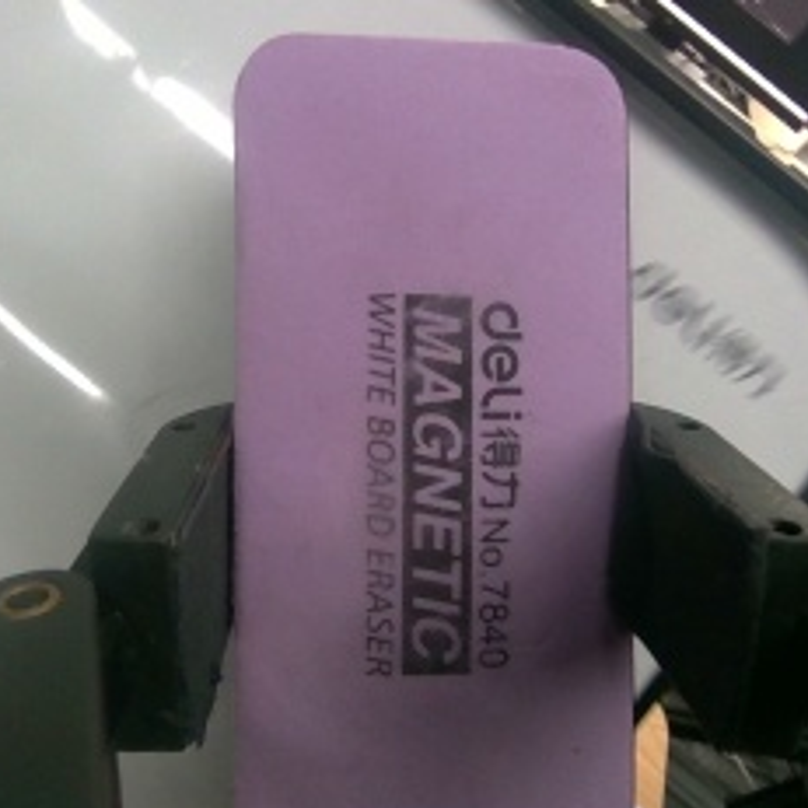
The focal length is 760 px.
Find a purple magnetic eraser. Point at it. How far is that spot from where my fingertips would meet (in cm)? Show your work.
Where the fingertips would meet: at (419, 463), depth: about 11.2 cm
Purple magnetic eraser: at (435, 680), depth: about 8.8 cm
Forward = object depth - fingertip depth = 8.8 - 11.2 = -2.4 cm
Right of the fingertips: about 0.0 cm
Down from the fingertips: about 2.4 cm
Straight-line distance = sqrt(forward^2 + right^2 + down^2) = sqrt((-2.4)^2 + 0.0^2 + 2.4^2) = 3.4 cm
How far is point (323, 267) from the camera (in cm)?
8.5
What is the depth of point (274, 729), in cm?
8.8
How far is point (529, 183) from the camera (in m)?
0.086
